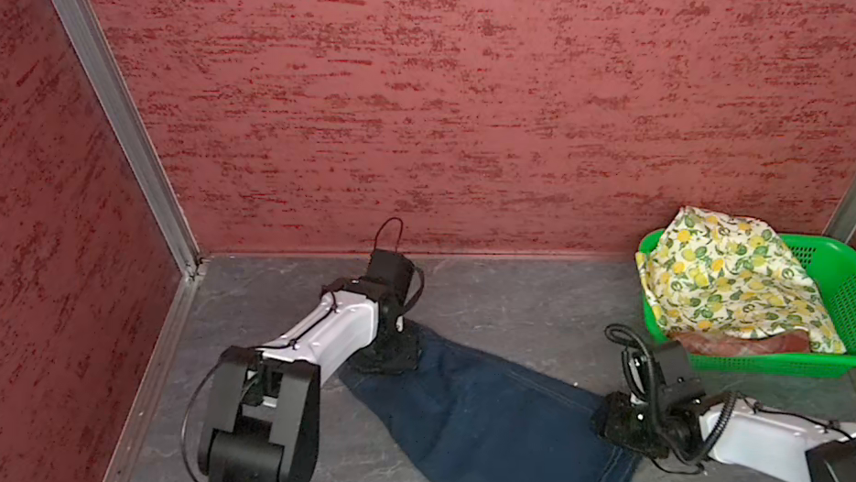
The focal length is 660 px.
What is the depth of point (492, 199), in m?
1.16
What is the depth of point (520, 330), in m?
1.15
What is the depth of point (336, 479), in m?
0.95
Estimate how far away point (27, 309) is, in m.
0.83
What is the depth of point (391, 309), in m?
0.82
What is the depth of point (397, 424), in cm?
97.6
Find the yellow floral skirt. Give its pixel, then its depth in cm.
(714, 275), 114.8 cm
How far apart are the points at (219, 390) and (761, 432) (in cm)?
50.6
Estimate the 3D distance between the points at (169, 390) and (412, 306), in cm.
43.8
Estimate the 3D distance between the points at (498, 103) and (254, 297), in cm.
54.3
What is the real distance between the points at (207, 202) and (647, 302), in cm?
78.6
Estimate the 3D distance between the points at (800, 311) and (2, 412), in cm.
110.5
